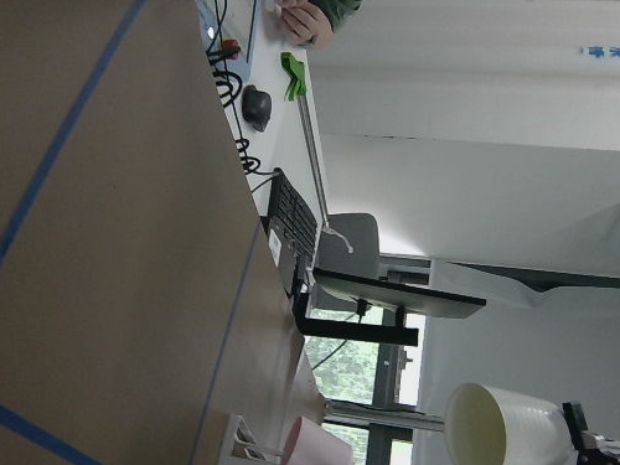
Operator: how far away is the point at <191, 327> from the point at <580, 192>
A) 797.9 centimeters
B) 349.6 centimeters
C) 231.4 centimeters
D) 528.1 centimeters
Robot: C)
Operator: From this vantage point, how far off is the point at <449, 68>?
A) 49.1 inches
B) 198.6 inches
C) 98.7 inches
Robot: C)
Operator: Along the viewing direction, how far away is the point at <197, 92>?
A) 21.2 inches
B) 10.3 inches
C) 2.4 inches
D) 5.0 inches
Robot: A)
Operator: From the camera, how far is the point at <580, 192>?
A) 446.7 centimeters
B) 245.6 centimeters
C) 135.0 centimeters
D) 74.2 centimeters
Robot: B)
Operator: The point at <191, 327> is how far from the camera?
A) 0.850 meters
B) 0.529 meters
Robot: B)
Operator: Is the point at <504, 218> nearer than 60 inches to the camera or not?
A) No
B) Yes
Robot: A)
